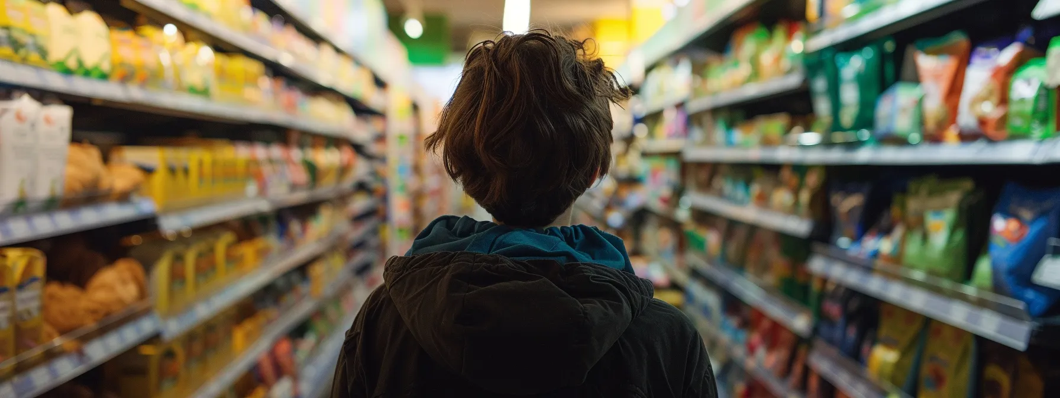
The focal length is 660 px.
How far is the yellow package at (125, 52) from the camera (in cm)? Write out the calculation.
Endpoints: (123, 29), (125, 83)
Real size ≈ 15.0 cm
Size in pixels = √((125 − 123)² + (83 − 29)²) = 54 px
Distance from the camera = focal length × real size / size in pixels = 660 × 15.0 / 54 = 183.3 cm
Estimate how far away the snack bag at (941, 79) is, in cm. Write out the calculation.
Endpoints: (931, 38), (943, 141)
Real size ≈ 29.0 cm
Size in pixels = √((943 − 931)² + (141 − 38)²) = 104 px
Distance from the camera = focal length × real size / size in pixels = 660 × 29.0 / 104 = 184.0 cm
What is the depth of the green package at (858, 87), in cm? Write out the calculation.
Endpoints: (859, 48), (858, 130)
Real size ≈ 27.0 cm
Size in pixels = √((859 − 858)² + (130 − 48)²) = 82 px
Distance from the camera = focal length × real size / size in pixels = 660 × 27.0 / 82 = 217.3 cm
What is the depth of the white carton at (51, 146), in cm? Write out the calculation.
Endpoints: (55, 104), (49, 198)
Real size ≈ 22.3 cm
Size in pixels = √((55 − 49)² + (198 − 104)²) = 94 px
Distance from the camera = focal length × real size / size in pixels = 660 × 22.3 / 94 = 156.6 cm
